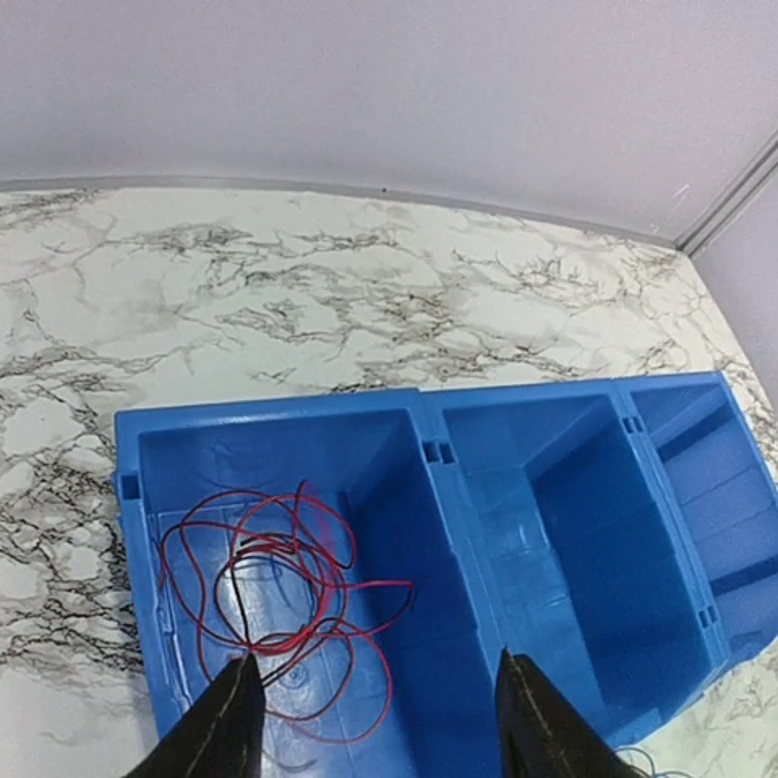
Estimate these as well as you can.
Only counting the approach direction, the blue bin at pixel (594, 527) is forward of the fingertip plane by 22.4 cm.
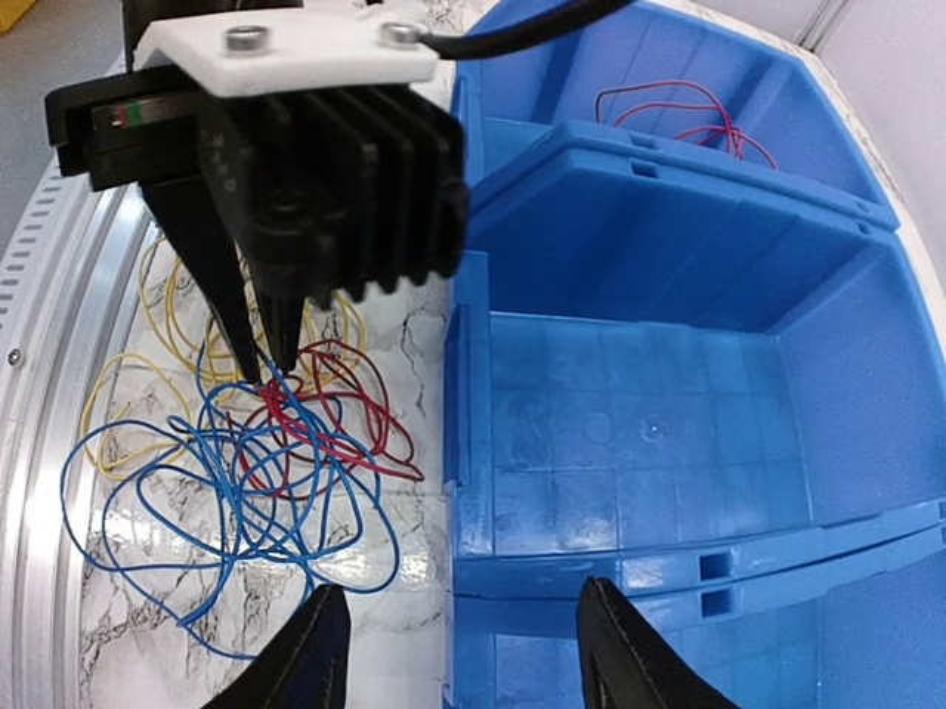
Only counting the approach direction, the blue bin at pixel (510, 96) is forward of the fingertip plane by 29.0 cm.
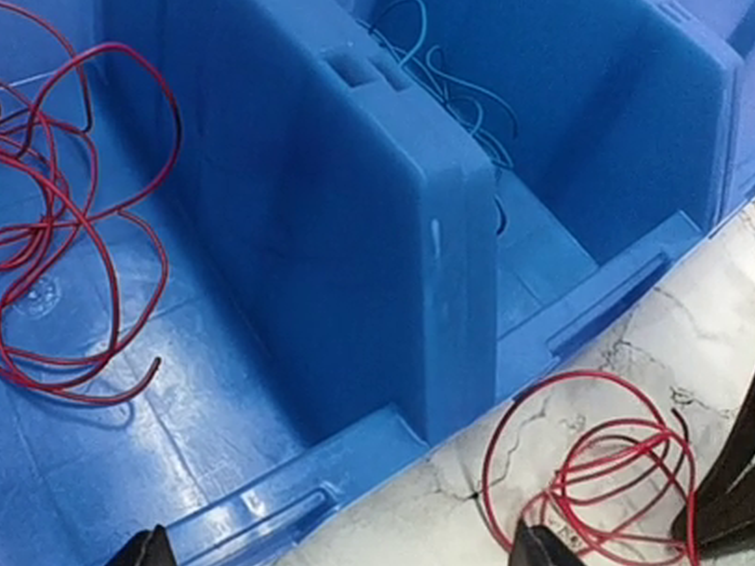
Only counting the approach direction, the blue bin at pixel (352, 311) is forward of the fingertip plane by 6.4 cm.
